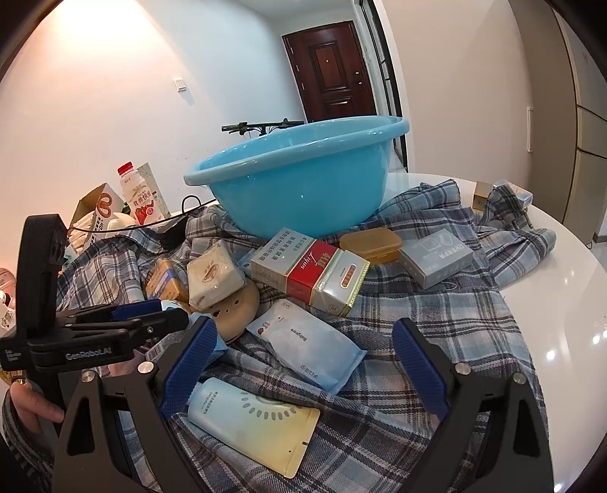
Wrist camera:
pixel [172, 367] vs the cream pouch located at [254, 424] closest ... pixel [172, 367]
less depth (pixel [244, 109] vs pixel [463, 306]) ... pixel [463, 306]
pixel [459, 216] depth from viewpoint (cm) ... 23
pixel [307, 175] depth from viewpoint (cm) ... 20
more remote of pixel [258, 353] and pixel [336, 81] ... pixel [336, 81]
